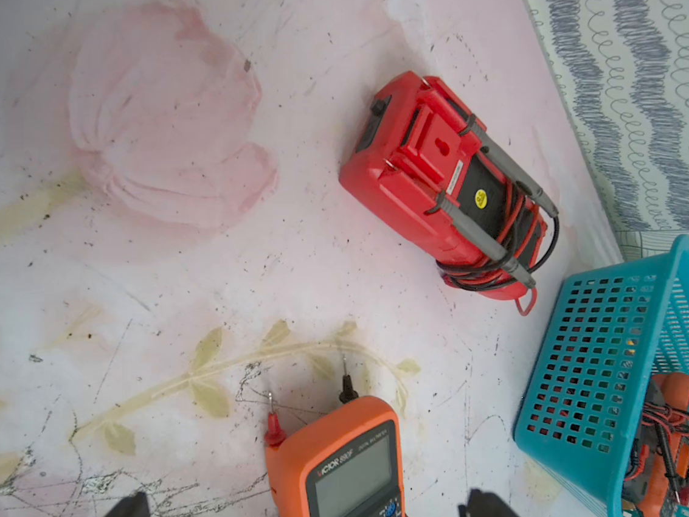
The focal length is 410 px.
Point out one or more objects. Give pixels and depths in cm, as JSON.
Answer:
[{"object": "red multimeter", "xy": [441, 185], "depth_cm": 27.9}, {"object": "orange multimeter", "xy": [353, 488], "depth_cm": 23.0}, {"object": "teal basket", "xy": [599, 374], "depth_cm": 39.9}]

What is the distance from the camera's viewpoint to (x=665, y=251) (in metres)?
0.628

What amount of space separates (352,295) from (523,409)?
26.4 cm

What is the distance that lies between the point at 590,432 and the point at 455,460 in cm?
12.2

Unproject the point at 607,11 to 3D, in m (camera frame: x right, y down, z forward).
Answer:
(0.254, -0.223, 0.440)

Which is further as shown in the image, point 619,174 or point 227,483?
point 619,174

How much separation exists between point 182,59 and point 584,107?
1.592 feet

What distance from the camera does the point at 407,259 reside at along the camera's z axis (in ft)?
1.080

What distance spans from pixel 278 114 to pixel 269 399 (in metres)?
0.165

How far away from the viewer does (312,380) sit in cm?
27.1

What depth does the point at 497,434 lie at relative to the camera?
1.375ft

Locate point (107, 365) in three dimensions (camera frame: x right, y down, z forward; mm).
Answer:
(-117, 50, 190)

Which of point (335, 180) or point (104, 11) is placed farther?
point (335, 180)

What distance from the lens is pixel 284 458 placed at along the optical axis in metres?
0.215

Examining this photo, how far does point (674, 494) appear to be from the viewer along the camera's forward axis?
501mm

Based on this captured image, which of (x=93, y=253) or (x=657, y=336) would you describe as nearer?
(x=93, y=253)

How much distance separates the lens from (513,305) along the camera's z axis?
0.432m

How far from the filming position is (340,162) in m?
0.285
